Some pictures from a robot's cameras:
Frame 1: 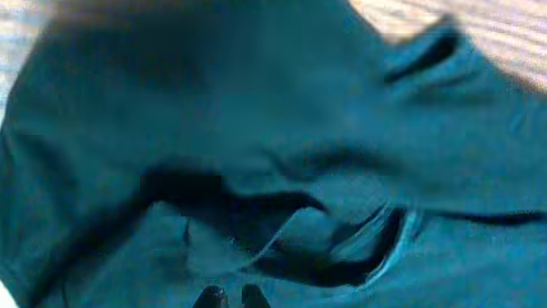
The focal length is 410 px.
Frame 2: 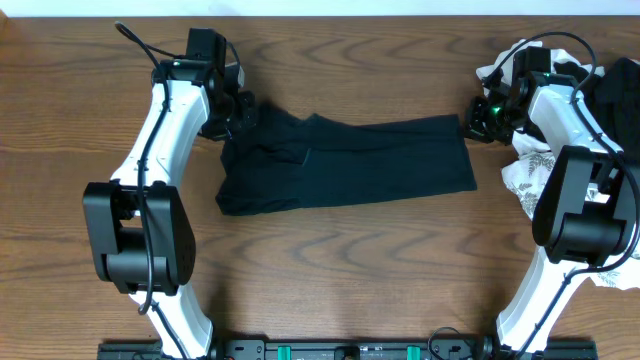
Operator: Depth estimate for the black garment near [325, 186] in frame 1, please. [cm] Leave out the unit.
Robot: 20.5
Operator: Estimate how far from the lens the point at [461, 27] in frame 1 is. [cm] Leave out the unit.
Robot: 21.3
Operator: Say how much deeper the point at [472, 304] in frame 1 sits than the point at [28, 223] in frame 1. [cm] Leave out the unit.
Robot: 9.6
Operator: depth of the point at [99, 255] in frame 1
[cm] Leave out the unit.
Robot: 17.3
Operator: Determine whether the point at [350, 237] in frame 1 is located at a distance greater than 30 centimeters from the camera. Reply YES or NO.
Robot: NO
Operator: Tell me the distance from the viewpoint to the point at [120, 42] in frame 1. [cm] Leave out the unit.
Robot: 15.8
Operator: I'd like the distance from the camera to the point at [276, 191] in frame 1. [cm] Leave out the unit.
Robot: 19.9
